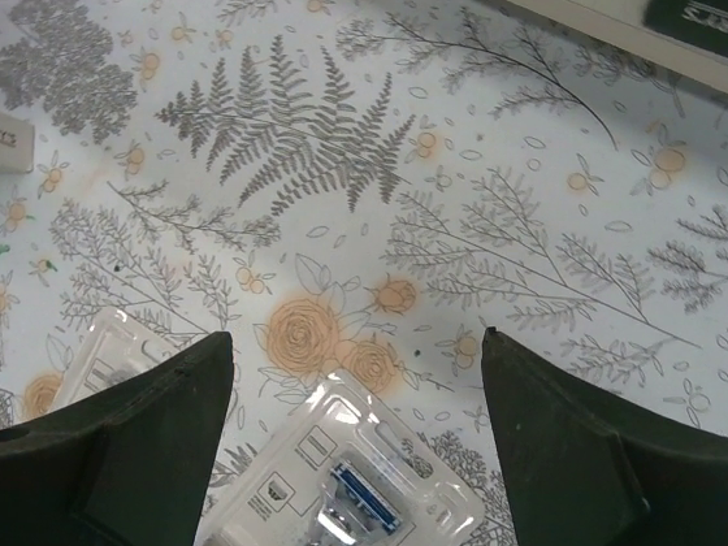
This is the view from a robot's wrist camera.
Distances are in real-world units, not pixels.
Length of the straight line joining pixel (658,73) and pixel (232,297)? ~24.7 cm
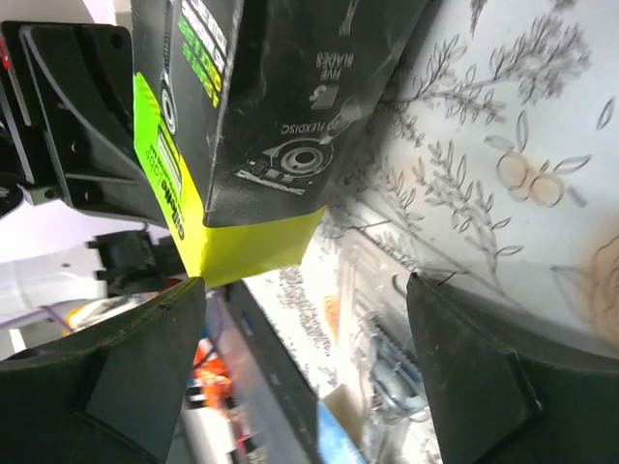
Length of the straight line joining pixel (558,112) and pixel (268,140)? ~7.6 cm
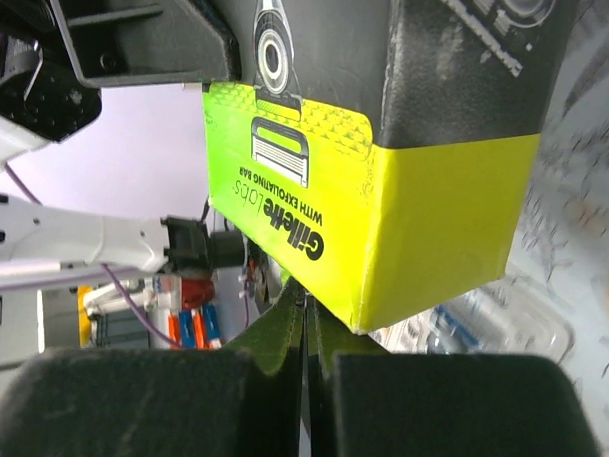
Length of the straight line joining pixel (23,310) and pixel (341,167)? ~127.2 cm
